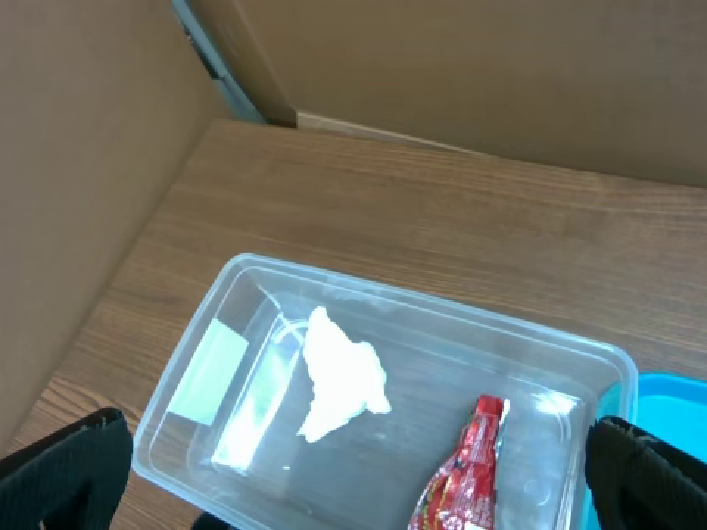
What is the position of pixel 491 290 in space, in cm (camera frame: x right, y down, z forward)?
(13.1, 2.5, 45.2)

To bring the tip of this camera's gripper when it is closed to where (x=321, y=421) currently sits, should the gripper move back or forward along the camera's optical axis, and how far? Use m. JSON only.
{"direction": "forward", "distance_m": 0.285}

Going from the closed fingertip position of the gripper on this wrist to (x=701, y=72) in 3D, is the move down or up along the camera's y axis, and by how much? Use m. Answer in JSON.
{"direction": "up", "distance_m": 0.180}

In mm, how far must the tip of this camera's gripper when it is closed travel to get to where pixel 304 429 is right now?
313

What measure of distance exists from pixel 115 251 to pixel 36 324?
119mm

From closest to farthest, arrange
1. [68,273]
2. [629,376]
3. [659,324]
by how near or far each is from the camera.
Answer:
[629,376], [659,324], [68,273]

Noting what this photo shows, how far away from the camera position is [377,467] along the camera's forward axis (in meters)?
0.40

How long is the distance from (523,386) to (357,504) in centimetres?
16.8

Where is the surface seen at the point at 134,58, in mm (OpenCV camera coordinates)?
(-251, -237, 550)

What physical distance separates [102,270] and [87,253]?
28 mm

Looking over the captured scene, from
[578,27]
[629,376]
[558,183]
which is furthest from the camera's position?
[558,183]

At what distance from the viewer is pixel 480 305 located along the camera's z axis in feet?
1.47

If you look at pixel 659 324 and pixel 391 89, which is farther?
pixel 391 89

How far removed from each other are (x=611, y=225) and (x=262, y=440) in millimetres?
383

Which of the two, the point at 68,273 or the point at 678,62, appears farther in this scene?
the point at 68,273

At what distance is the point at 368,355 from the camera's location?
1.310 ft

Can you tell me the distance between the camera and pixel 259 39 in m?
0.57

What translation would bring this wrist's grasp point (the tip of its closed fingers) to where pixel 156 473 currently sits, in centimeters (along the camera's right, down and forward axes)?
(-14.0, 11.4, 24.3)

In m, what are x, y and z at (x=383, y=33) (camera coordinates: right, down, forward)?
(0.030, -0.228, 0.470)

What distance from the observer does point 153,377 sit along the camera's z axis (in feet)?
1.63

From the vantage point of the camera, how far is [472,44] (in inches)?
17.02

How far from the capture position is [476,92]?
479mm

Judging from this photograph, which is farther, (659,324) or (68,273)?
(68,273)

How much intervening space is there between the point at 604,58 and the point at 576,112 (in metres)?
0.07

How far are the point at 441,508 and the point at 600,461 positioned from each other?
0.942 ft

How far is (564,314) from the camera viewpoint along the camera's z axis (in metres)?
0.42

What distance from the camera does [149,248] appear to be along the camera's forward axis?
0.59 m
